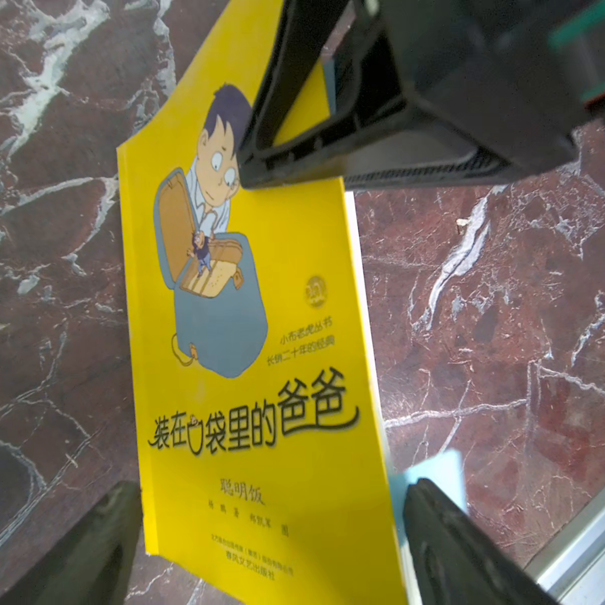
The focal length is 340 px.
The depth of the yellow book located at (249,324) is 12.4 cm.
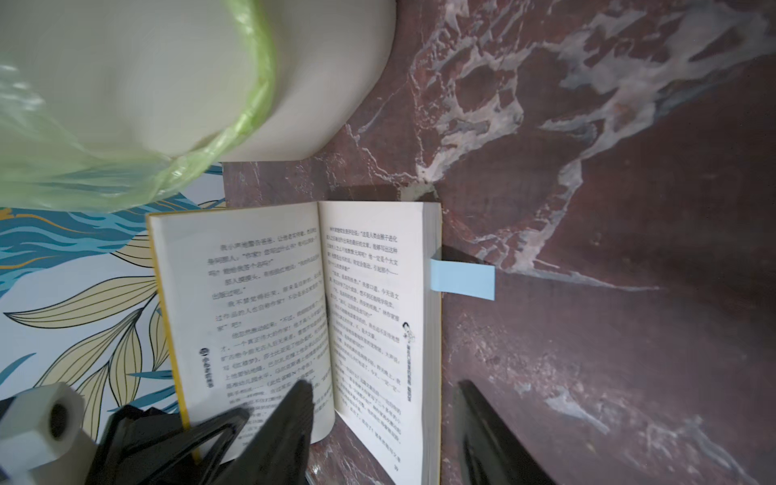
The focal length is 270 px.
The depth of the pale blue sticky note located at (462,279) is 16.6 cm.
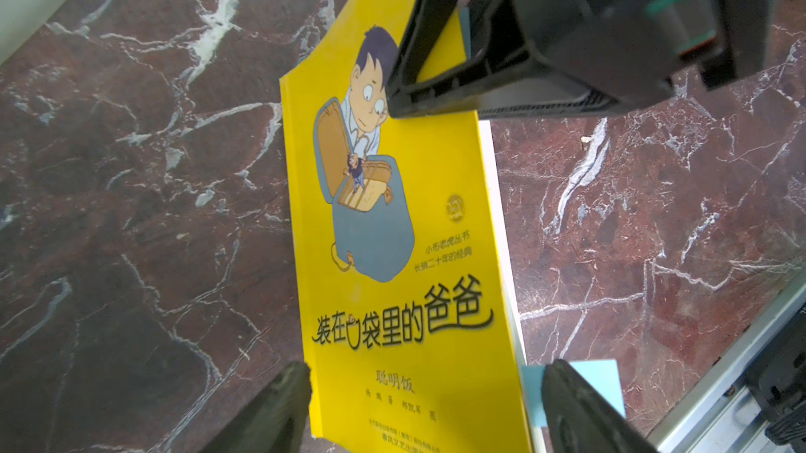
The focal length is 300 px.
The depth of the book located at (392,224) is 12.9 cm.
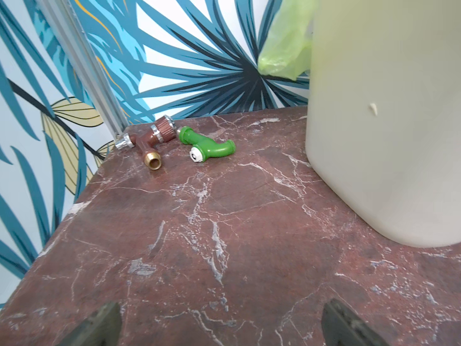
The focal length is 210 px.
The depth of the green fitting is 31.8 cm.
